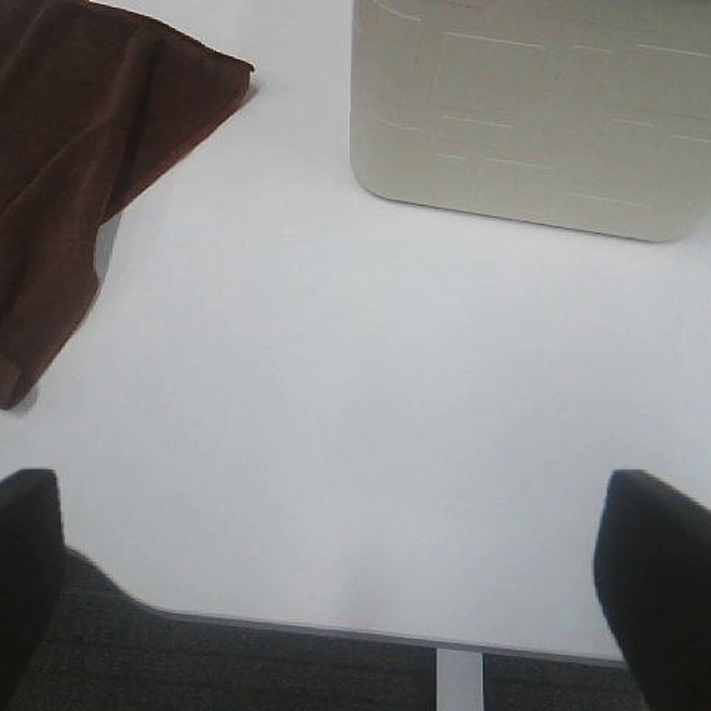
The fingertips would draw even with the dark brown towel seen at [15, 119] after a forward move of 38.7 cm.
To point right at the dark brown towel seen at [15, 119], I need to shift 18.9 cm left and 2.9 cm up.
